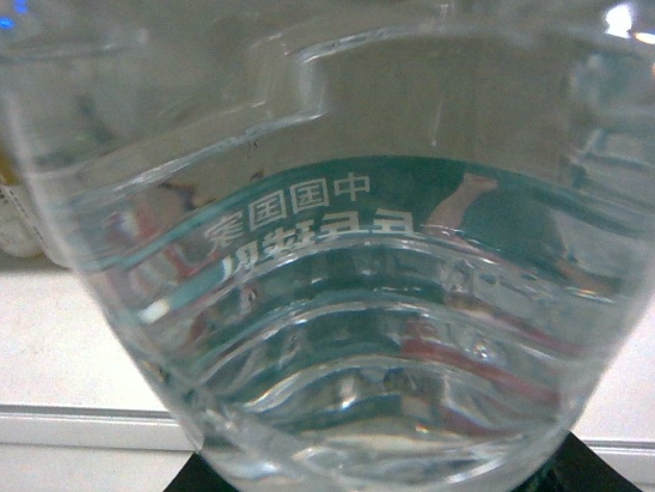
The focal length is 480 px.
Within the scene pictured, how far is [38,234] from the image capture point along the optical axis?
43.5cm

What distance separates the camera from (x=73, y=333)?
38.6cm

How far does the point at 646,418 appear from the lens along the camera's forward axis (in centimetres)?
29.4

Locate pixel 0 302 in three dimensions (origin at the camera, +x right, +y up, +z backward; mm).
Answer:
(-296, -51, -426)

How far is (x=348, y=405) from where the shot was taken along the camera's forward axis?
91mm

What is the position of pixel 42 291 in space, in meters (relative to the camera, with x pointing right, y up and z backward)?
(-0.260, -0.042, -0.431)

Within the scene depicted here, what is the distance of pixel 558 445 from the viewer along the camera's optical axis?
73 millimetres

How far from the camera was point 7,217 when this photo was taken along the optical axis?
16.75 inches

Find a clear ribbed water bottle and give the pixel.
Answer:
(336, 256)

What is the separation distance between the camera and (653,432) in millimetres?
285

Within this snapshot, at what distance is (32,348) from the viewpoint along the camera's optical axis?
14.89 inches
